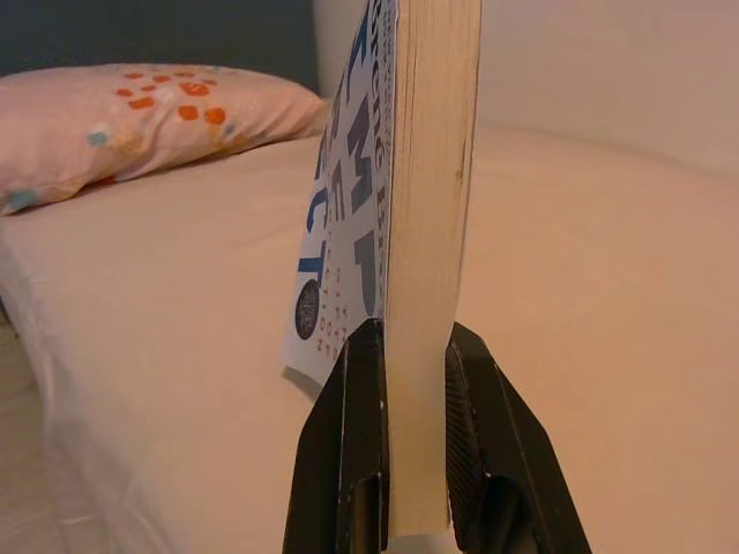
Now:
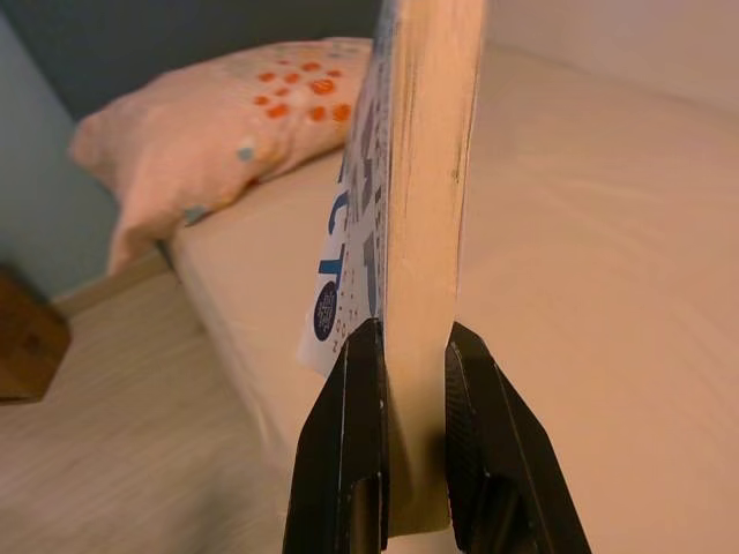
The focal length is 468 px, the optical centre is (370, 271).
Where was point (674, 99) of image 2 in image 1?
[531, 132]
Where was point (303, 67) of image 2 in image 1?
[174, 74]
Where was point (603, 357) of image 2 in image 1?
[480, 279]
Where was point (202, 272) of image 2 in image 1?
[14, 246]
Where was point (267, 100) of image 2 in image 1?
[130, 93]
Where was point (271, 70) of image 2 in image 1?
[139, 72]
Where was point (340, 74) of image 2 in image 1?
[215, 83]
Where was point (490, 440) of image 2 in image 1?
on the gripper
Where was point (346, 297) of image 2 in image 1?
moved
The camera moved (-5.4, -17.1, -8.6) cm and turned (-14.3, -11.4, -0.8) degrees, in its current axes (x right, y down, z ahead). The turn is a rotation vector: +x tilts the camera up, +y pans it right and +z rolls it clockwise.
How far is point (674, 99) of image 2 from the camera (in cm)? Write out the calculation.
Same point in image 1: (531, 132)
Lens distortion: small
Corrected for the turn = (531, 132) rotated by (14.3, 11.4, 0.8) degrees = (677, -29)
Shift in y = -29 - 99 = -128 px
Pixels from centre = -29 - 271 = -300 px
Depth = (focal length · move down - pixels from centre · move ahead) / shift = (468 · (-17.1) - (-300) · (-8.6)) / (-128) = (-8002.8 - 2580) / (-128) = -10582.8 / (-128) = 82.7 cm
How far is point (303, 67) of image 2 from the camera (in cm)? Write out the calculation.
Same point in image 1: (174, 74)
Lens distortion: small
Corrected for the turn = (174, 74) rotated by (14.3, 11.4, 0.8) degrees = (260, -66)
Shift in y = -66 - 67 = -133 px
Pixels from centre = -66 - 271 = -337 px
Depth = (focal length · move down - pixels from centre · move ahead) / shift = (468 · (-17.1) - (-337) · (-8.6)) / (-133) = (-8002.8 - 2898.2) / (-133) = -10901 / (-133) = 82.0 cm
